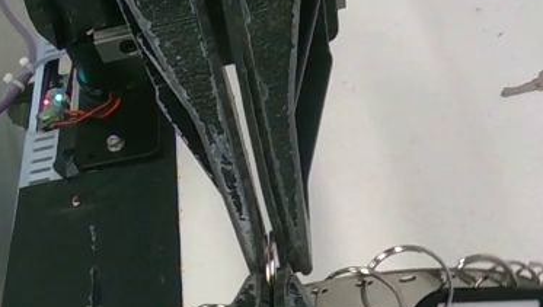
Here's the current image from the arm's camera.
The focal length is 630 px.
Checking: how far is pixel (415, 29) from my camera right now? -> 53.8cm
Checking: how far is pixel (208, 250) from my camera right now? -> 42.7cm
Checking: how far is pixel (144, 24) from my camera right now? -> 14.5cm
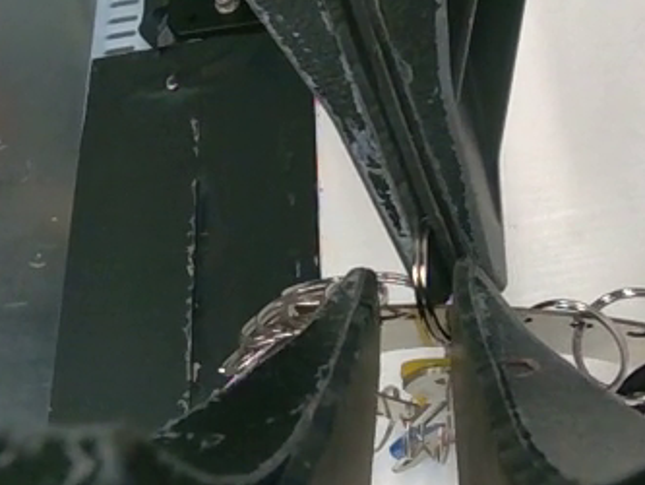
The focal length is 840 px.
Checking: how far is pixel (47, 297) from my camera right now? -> 42.1cm
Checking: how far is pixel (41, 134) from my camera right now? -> 46.2cm
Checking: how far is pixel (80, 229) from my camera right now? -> 43.1cm
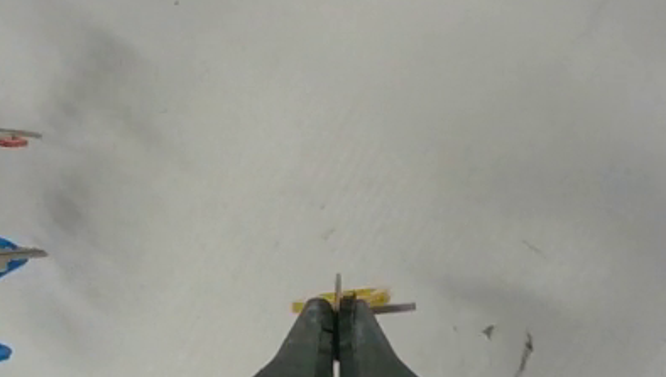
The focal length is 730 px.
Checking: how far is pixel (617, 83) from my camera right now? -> 26.8cm
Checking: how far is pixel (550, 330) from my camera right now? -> 26.4cm
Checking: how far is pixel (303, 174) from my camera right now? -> 31.6cm
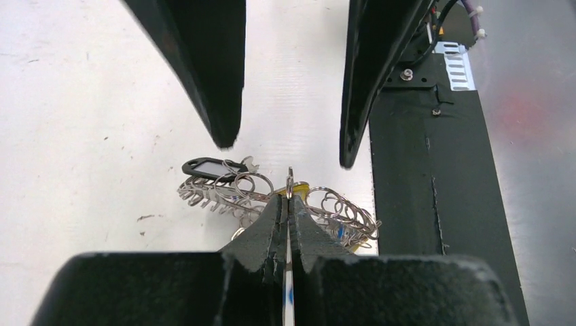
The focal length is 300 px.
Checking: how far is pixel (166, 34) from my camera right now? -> 9.0cm
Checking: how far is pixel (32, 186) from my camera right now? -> 30.6cm
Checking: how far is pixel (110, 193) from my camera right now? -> 30.2cm
